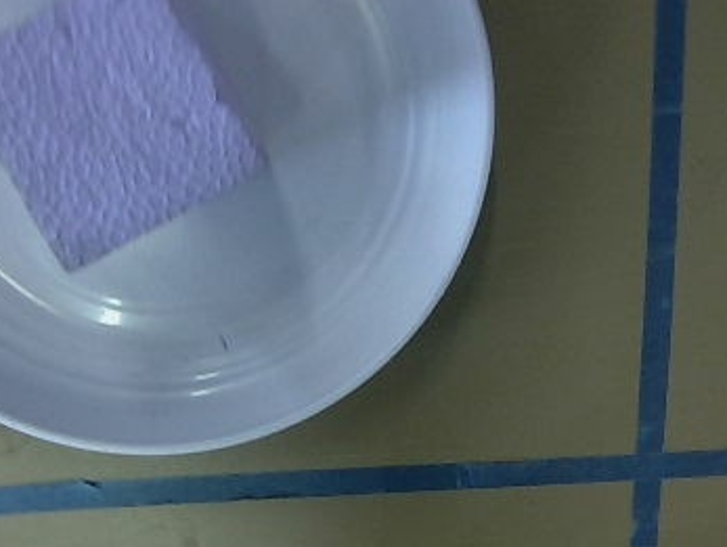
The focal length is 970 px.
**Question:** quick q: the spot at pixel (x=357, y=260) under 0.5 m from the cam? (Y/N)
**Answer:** Y

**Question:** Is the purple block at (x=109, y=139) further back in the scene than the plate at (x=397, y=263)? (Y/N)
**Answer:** N

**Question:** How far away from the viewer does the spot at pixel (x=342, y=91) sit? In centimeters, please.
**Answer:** 29.6 cm

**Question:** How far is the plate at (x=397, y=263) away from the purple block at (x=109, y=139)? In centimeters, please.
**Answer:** 10.3 cm

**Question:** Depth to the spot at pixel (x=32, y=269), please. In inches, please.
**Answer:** 11.6 in

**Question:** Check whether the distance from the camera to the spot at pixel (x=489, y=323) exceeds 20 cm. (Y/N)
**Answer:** Y

